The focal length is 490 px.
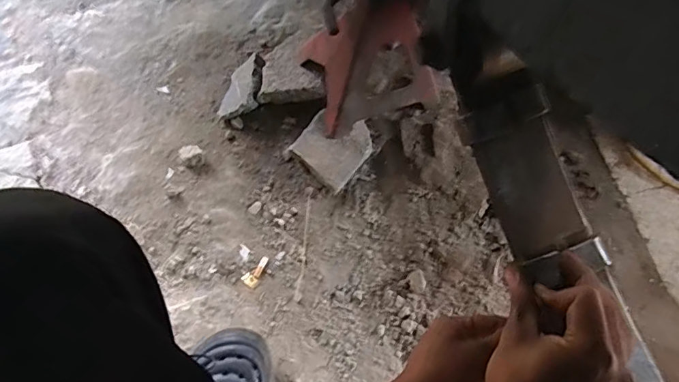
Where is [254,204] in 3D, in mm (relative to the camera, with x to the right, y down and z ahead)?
(-127, 21, 730)

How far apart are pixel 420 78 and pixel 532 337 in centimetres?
42.7

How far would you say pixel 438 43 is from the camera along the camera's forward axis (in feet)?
1.189

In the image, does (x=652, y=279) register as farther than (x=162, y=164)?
No

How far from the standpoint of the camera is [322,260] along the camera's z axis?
27.32 inches

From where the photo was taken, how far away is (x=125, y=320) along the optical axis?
29.2 centimetres

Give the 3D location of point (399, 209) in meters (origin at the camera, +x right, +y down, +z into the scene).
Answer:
(0.086, 0.026, 0.695)

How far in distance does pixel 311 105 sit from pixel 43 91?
1.481 ft

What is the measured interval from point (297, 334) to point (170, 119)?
0.402m

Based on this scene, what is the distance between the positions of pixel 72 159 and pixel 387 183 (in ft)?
1.623

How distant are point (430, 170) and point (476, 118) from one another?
301 mm

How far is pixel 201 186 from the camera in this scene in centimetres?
74.3

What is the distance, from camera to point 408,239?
2.208 ft

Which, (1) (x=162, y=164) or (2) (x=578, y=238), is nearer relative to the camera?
(2) (x=578, y=238)

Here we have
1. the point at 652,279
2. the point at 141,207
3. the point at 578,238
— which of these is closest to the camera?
the point at 578,238

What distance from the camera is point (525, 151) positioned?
40.3cm

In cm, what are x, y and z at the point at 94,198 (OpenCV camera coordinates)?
(-37.2, 1.1, 73.9)

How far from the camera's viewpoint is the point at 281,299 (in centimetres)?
67.6

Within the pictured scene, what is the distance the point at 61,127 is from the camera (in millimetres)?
790

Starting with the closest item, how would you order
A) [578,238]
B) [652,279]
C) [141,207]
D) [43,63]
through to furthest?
[578,238] → [652,279] → [141,207] → [43,63]

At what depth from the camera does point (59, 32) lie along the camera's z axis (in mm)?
850

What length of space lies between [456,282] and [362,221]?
0.154 meters
